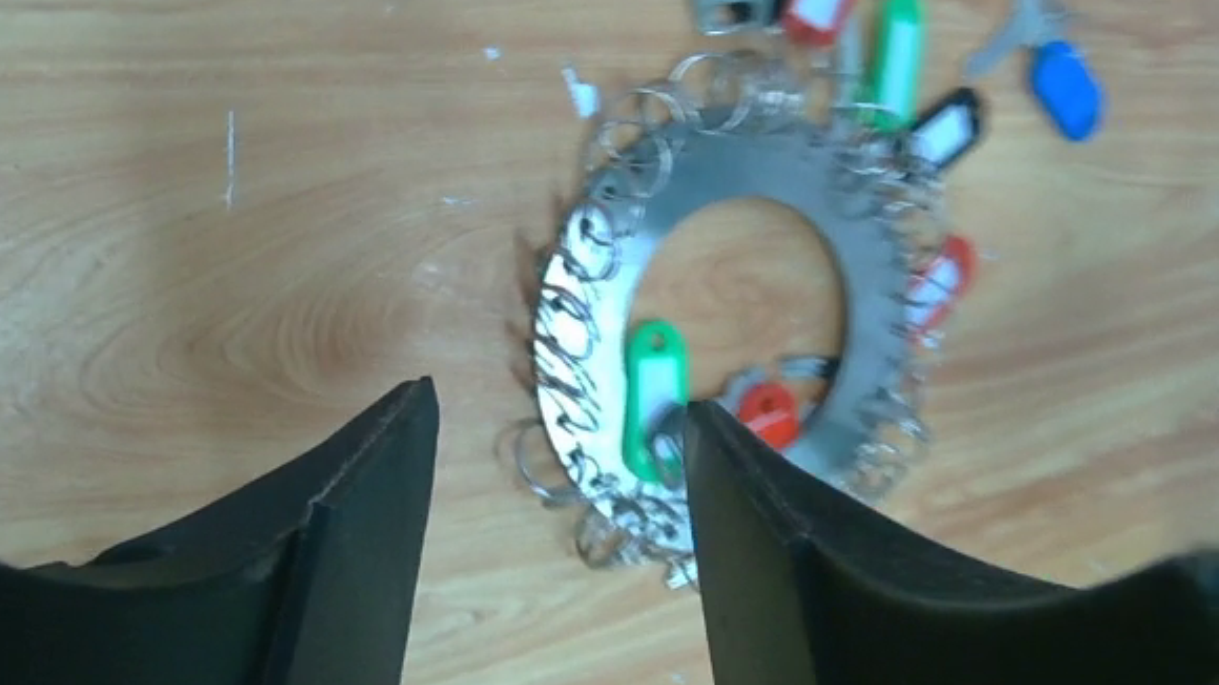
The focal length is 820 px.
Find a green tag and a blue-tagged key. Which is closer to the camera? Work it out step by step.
Green tag: at (656, 351), depth ≈ 24.6 cm
Blue-tagged key: at (1062, 82), depth ≈ 30.6 cm
Compare the depths: 24.6 < 30.6
Answer: green tag
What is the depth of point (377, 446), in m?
0.113
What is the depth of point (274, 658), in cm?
6.9
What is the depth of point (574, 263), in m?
0.230
